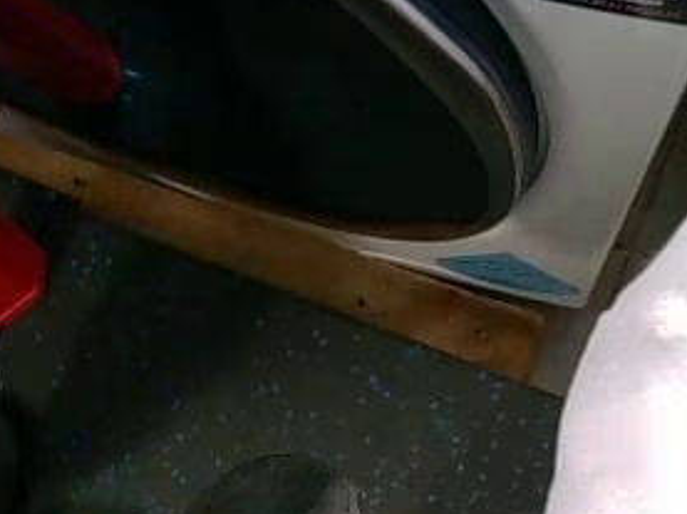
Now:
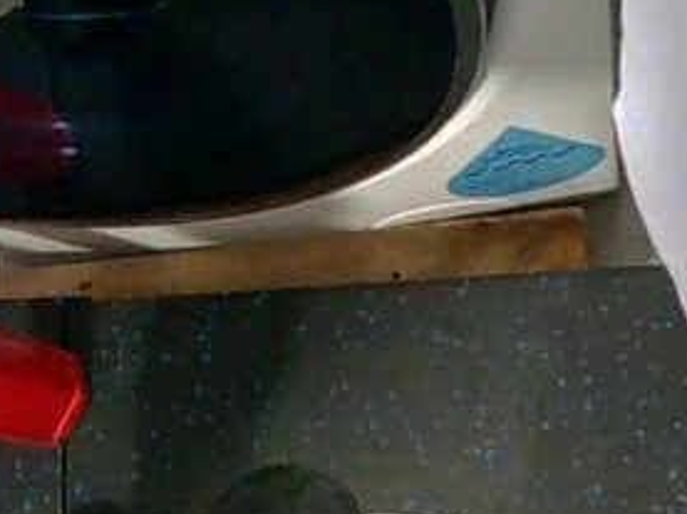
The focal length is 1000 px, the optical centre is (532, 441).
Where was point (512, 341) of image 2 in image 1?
[433, 414]
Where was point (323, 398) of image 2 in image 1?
[251, 391]
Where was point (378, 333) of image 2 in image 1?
[322, 356]
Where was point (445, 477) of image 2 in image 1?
hidden
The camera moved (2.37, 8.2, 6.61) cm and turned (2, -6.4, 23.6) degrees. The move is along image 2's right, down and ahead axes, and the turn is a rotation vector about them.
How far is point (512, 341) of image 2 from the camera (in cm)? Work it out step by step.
Same point in image 1: (433, 414)
Lens distortion: small
Corrected for the turn = (433, 414) rotated by (-2, 6.4, -23.6) degrees = (546, 467)
Shift in y = 467 - 341 = 126 px
Pixels from centre = 467 - 441 = 26 px
Depth = (focal length * move down - pixels from centre * move ahead) / shift = (1000 * 8.2 - 26 * 6.61) / 126 = (8200 - 171.86) / 126 = 8028.14 / 126 = 63.7 cm
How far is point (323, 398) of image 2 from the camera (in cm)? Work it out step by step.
Same point in image 1: (251, 391)
Lens distortion: small
Corrected for the turn = (251, 391) rotated by (-2, 6.4, -23.6) degrees = (376, 517)
Shift in y = 517 - 398 = 119 px
Pixels from centre = 517 - 441 = 76 px
Depth = (focal length * move down - pixels from centre * move ahead) / shift = (1000 * 8.2 - 76 * 6.61) / 119 = (8200 - 502.36) / 119 = 7697.64 / 119 = 64.7 cm
